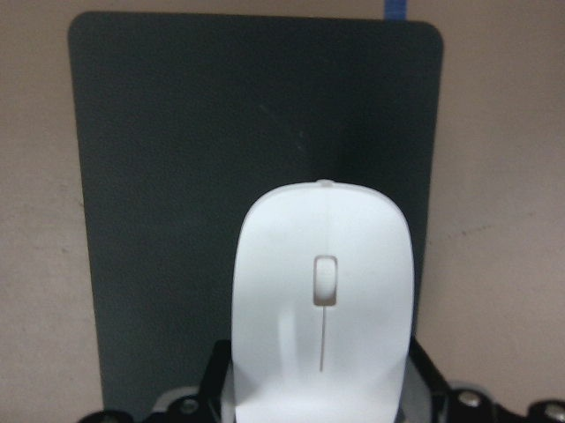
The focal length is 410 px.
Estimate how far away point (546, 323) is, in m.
0.217
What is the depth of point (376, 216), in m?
0.130
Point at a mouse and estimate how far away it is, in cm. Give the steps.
Location: (322, 300)
Opposite edges: (232, 301), (412, 301)
Size in the image = 412 - 232 = 180 px
Real size ≈ 5.9 cm
Depth = focal length × real size / size in the image = 410 × 5.9 / 180 = 13.4 cm
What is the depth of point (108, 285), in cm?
20.2
